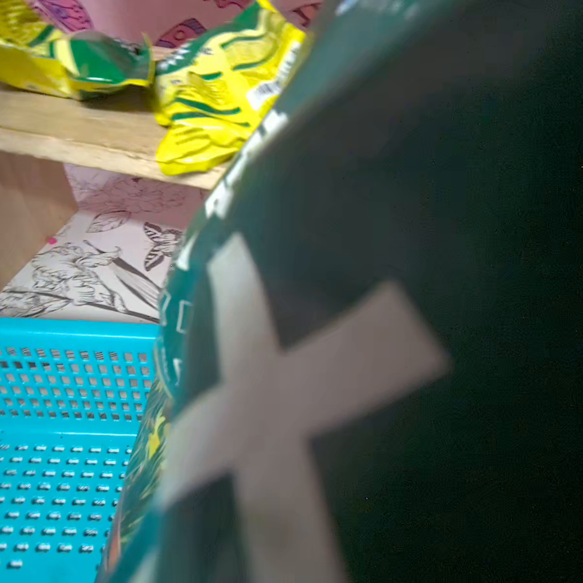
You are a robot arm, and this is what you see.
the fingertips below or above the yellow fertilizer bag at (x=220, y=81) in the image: below
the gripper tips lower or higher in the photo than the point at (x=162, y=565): higher
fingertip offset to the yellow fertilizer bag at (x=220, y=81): left: 0.023 m, up: 0.102 m, forward: 0.159 m
